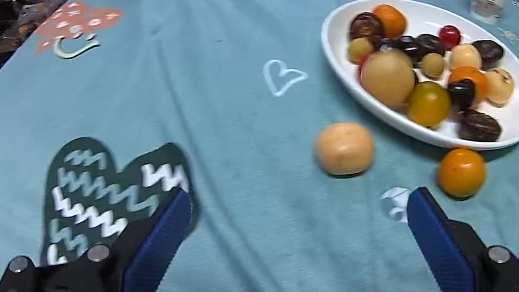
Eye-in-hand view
- Scanning the photo from its right edge to its left, does the centre come before or after the white plate at (516, 118)?
- after
- Is a rightward sweep from the image centre the one that risks meeting the white plate at (516, 118)?
- yes
